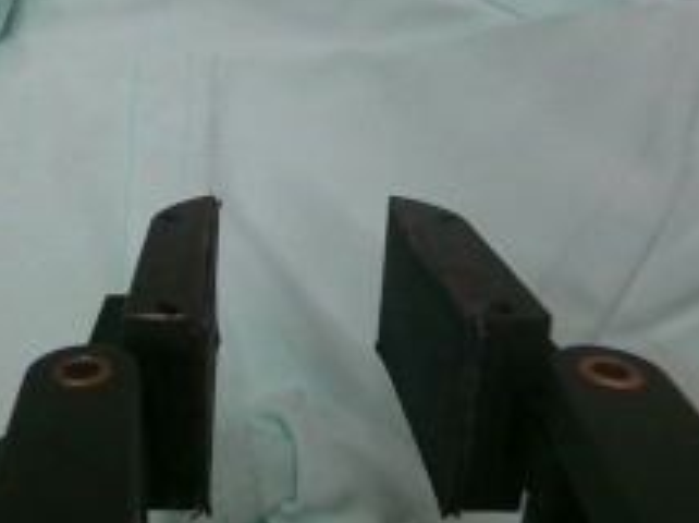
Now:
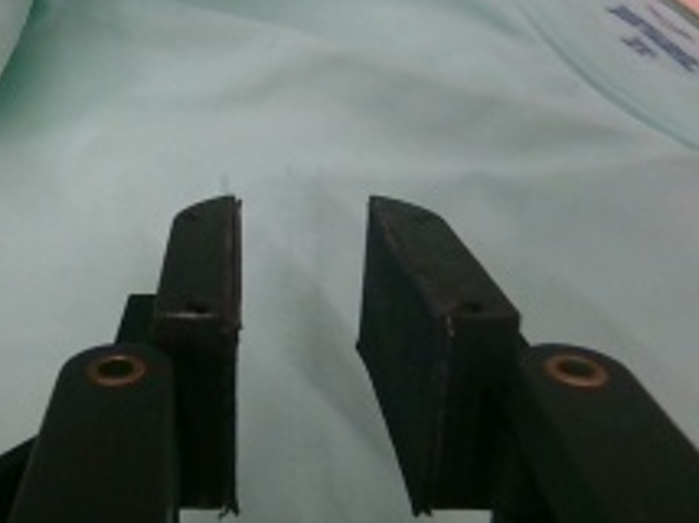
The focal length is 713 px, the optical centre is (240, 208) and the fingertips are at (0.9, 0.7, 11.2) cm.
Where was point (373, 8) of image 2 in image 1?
out of view
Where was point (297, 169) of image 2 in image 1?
[196, 55]
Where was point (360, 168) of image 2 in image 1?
[252, 53]
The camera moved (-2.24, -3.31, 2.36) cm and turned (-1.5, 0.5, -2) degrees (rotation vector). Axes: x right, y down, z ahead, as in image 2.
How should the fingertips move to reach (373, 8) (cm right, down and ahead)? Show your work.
Same point in image 1: out of view, so can't triangulate
Depth ≈ 16.3 cm
Right of the camera = (x - centre x) × depth / focal length = (373 - 240) × 16.3 / 713 = 3.0 cm
Down from the camera = (y - centre y) × depth / focal length = (8 - 208) × 16.3 / 713 = -4.6 cm
From the fingertips = (right, down, depth) - fingertips = (3.0, -4.6, 16.3) - (0.9, 0.7, 11.2) = (2.1, -5.3, 5.1) cm
Between the fingers? no
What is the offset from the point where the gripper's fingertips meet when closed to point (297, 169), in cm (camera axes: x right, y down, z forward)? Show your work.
Same point in image 1: (196, 55)
Lens distortion: small
With the camera's turn undone = (196, 55) rotated by (1.5, -0.5, 2) degrees = (195, 34)
Shift in y = 34 - 169 = -135 px
Pixels from centre = 34 - 208 = -174 px
Depth = (focal length × move down - pixels from centre × move ahead) / shift = (713 × (-3.31) - (-174) × 2.36) / (-135) = (-2360.03 - (-410.64)) / (-135) = -1949.39 / (-135) = 14.4 cm
Right of the camera = (x - centre x) × depth / focal length = (297 - 240) × 14.4 / 713 = 1.2 cm
Down from the camera = (y - centre y) × depth / focal length = (169 - 208) × 14.4 / 713 = -0.8 cm
From the fingertips = (right, down, depth) - fingertips = (1.2, -0.8, 14.4) - (0.9, 0.7, 11.2) = (0.3, -1.5, 3.2) cm
Between the fingers? no
